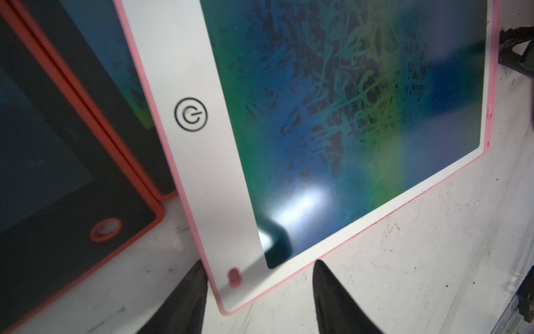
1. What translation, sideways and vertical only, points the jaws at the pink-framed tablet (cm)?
right by 3.0 centimetres, then up by 6.8 centimetres
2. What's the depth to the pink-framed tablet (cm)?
9.9 centimetres
